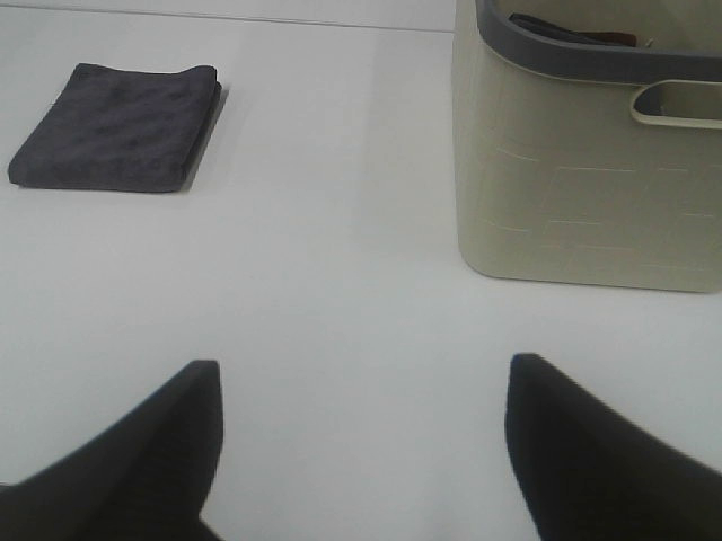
Please tell me the depth of pixel (x=238, y=486) as seen from the camera. I need it in metres.
0.339
So how far away from us is pixel (x=519, y=263) in this picture, in metres?
0.423
Distance from pixel (x=143, y=413) to pixel (x=680, y=515), in metres?
0.077
Estimate the distance from the camera to pixel (x=257, y=426). I need it in metres.
0.363
Give me the depth of pixel (x=719, y=506). I need it in metres.
0.066
In this photo, does pixel (x=305, y=387) lie less than 0.8 m from the point the shot was taken from?
Yes
